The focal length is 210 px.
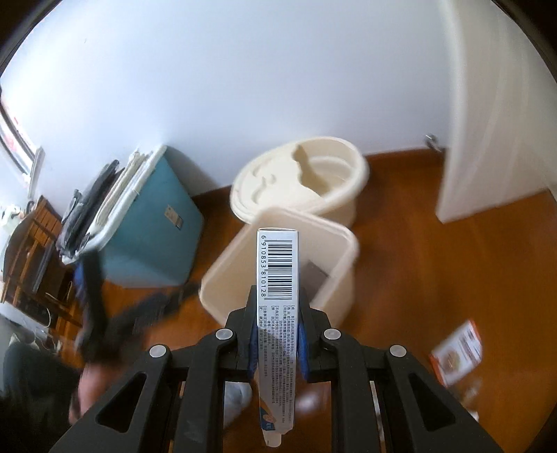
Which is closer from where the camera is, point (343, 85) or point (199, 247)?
point (343, 85)

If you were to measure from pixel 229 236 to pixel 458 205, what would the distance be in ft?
2.56

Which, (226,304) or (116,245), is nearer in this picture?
(226,304)

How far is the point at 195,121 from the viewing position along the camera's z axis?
59.8cm

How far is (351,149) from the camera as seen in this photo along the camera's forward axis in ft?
1.74

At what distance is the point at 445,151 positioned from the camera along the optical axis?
21.99 inches

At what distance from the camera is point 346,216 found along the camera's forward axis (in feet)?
1.96

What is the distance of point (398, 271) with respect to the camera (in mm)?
504

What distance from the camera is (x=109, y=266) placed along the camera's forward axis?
586 millimetres

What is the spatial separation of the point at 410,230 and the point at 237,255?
49.1 cm

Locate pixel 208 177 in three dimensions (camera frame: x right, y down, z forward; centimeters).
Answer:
(-27.6, -24.4, 81.6)

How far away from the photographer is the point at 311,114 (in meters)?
0.57

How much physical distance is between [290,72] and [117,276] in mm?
942

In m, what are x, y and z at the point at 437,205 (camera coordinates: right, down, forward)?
(0.515, -0.104, 0.548)

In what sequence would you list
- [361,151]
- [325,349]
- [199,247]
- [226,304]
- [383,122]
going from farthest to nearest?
[199,247] → [361,151] → [383,122] → [226,304] → [325,349]

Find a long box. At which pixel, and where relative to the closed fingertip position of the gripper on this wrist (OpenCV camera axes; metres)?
[277,278], offset (-0.001, -0.019, -0.037)

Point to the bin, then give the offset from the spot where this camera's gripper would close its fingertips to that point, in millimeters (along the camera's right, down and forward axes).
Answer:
(222,278), offset (-102, 39, 264)

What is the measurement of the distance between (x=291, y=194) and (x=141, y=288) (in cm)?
78.8

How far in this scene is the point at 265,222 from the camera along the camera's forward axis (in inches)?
16.89
